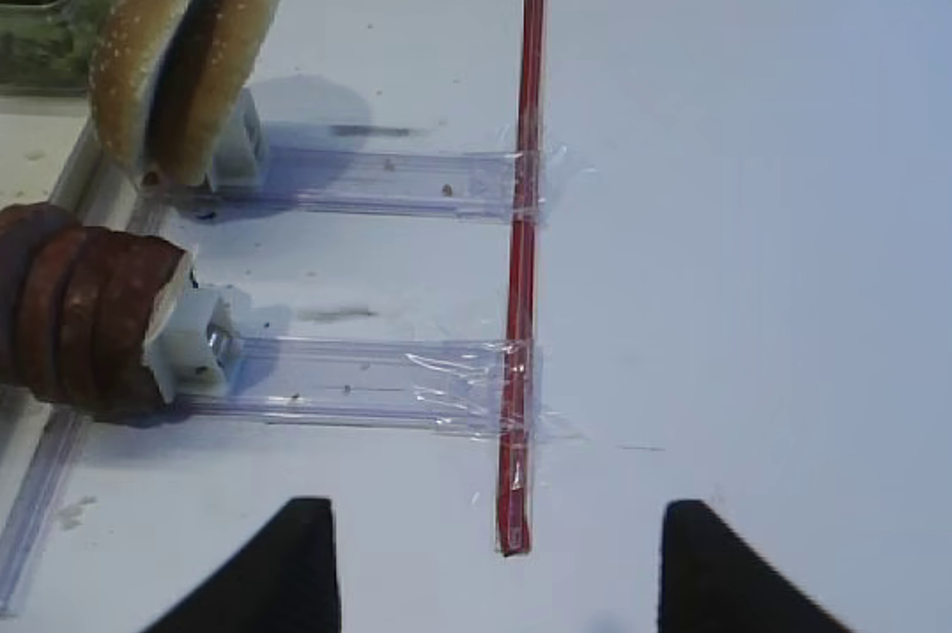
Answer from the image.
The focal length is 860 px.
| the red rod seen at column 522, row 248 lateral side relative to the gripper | right |
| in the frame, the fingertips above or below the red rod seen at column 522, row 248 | below |
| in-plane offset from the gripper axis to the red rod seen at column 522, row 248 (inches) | right by 0.4 and down by 1.1 |
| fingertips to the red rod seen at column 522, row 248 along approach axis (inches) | 9.7 |
